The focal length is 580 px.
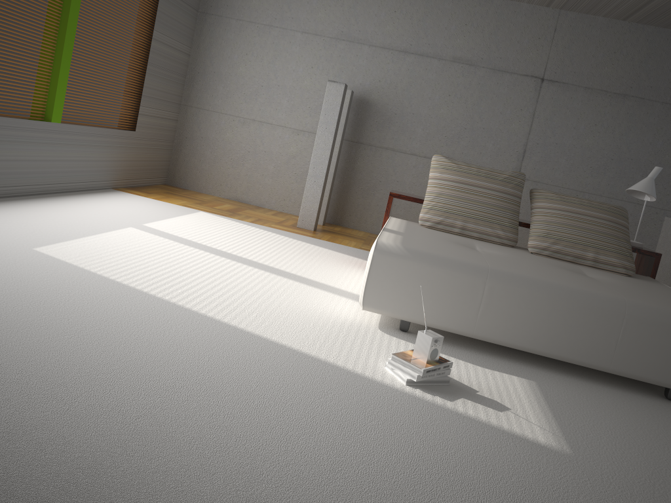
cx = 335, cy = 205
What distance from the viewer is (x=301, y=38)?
24.2ft

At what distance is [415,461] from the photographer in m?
2.02

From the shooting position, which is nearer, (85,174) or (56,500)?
(56,500)

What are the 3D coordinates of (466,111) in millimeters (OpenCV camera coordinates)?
(1612, -1162, 7143)

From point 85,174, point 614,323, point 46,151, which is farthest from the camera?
point 85,174

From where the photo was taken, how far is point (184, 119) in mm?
7685

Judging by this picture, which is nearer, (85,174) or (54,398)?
(54,398)

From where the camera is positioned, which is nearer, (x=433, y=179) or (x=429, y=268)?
(x=429, y=268)

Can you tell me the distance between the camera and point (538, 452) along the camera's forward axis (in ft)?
7.53

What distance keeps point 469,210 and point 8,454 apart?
11.9 feet

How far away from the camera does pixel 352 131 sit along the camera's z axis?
24.2ft

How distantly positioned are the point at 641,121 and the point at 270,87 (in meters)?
4.54

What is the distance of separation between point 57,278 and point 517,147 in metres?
5.56

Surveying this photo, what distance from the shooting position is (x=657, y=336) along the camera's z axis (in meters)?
3.21

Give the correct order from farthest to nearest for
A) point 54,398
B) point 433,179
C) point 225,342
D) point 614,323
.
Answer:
1. point 433,179
2. point 614,323
3. point 225,342
4. point 54,398

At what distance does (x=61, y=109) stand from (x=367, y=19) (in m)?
3.79

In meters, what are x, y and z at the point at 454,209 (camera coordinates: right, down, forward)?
(0.94, 0.04, 4.59)

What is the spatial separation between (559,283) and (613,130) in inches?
171

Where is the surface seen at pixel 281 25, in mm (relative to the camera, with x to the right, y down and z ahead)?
(-691, -2293, 7403)

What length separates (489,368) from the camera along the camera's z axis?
3.18 metres

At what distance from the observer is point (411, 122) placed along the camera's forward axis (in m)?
7.25

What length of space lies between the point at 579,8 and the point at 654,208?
253 centimetres

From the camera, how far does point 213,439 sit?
1885 millimetres
